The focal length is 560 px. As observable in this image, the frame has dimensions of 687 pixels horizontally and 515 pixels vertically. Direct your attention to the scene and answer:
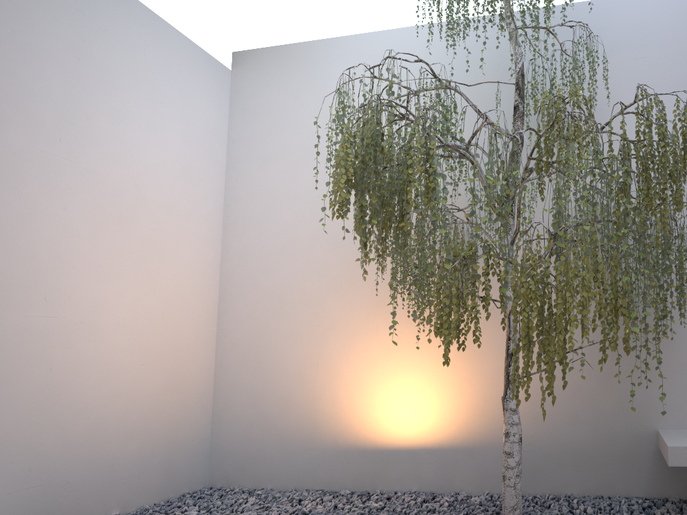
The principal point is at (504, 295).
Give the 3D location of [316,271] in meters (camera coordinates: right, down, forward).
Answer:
(-1.37, -0.17, 4.16)

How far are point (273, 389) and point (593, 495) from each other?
7.87 ft

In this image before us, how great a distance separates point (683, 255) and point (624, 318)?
865mm

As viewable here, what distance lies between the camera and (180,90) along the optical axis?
156 inches

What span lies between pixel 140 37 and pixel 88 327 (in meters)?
1.90

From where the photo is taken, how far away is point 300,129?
4.32 m

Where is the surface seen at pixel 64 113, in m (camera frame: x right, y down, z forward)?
(-2.44, -1.01, 3.11)

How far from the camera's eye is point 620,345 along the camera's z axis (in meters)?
3.67

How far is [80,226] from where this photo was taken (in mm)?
3193

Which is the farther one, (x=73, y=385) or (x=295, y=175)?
(x=295, y=175)

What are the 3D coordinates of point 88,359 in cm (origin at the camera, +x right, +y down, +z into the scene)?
(-236, 36, 322)

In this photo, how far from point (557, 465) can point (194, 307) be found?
2.80 meters

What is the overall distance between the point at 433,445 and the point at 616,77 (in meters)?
2.80

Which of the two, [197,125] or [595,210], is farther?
[197,125]

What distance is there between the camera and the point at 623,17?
154 inches

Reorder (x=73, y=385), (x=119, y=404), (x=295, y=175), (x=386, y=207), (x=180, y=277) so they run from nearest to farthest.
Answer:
(x=386, y=207), (x=73, y=385), (x=119, y=404), (x=180, y=277), (x=295, y=175)

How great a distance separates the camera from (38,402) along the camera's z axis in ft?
9.63

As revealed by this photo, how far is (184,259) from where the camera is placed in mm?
3962

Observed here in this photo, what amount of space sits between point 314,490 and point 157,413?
115cm

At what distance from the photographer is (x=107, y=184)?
3376 millimetres

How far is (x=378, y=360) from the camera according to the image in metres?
3.98

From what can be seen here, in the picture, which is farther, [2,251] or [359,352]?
[359,352]

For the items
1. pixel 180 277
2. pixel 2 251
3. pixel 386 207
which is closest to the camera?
pixel 386 207
